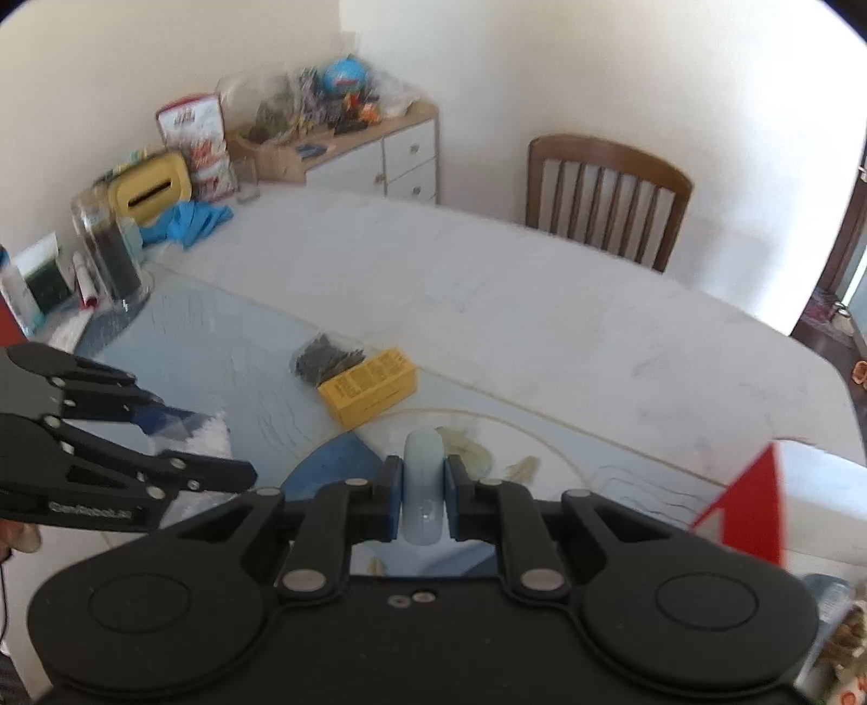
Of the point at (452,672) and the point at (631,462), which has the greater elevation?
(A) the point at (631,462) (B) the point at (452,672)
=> B
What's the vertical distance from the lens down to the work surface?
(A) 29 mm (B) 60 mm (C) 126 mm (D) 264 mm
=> D
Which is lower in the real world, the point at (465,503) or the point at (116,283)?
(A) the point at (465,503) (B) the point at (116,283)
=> B
